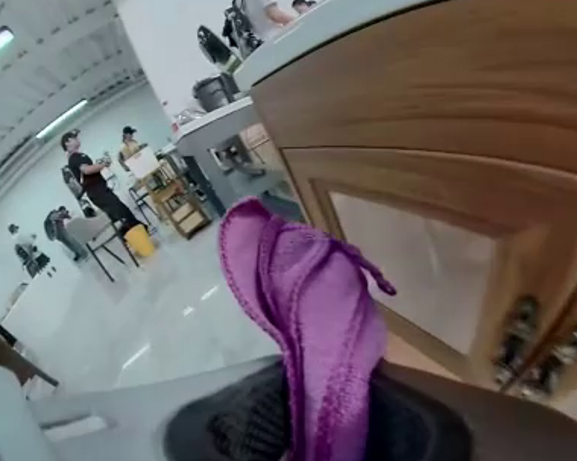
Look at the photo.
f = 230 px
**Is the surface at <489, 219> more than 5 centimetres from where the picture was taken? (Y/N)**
Y.

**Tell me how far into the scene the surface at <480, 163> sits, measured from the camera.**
9.5 centimetres.

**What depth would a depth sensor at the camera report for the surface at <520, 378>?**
12.5 centimetres.

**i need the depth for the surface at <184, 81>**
254.4 centimetres.

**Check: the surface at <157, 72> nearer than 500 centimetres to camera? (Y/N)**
Y.

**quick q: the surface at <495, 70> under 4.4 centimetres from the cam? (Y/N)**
N.

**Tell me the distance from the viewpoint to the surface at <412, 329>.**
27.1 centimetres.

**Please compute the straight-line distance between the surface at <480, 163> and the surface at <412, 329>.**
25.9 centimetres.

